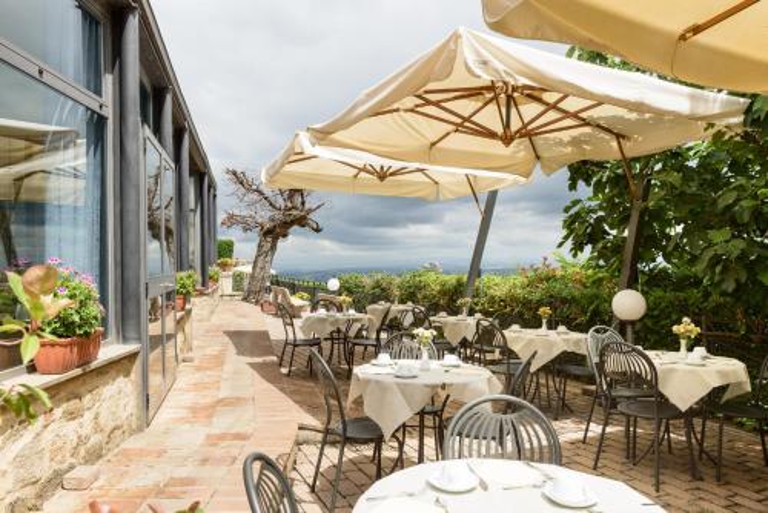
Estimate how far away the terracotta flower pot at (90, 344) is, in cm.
324.6
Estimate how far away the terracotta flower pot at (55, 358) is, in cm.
296.9
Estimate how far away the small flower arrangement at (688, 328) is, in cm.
451.6
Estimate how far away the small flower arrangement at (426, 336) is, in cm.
404.7
